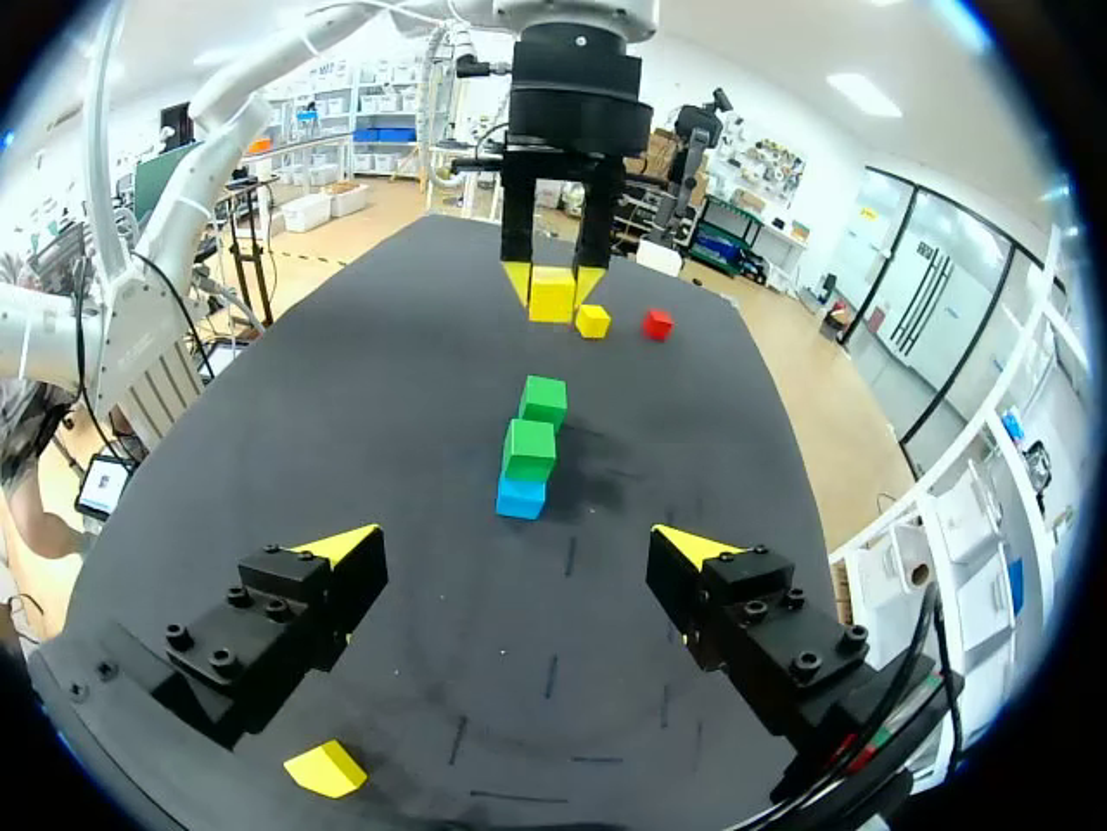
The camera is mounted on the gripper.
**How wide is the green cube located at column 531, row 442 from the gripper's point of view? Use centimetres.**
3.3 centimetres

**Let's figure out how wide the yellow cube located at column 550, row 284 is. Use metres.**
0.029 metres

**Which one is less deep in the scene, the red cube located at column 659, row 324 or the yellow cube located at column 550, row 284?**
The yellow cube

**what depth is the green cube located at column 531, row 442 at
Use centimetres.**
23.7 centimetres

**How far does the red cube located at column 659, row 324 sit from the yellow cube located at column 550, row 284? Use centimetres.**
28.1 centimetres

